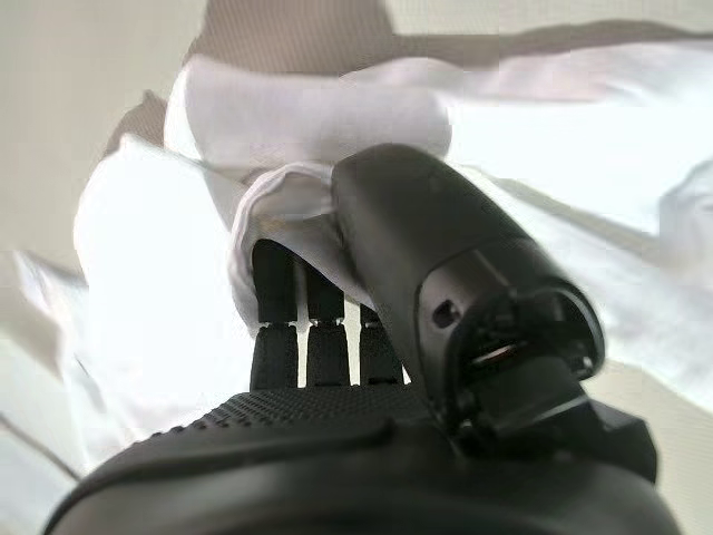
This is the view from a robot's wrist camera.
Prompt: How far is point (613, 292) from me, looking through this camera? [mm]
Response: 133

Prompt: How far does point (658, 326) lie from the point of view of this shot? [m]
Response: 0.134

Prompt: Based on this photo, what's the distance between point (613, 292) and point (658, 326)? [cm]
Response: 2.3

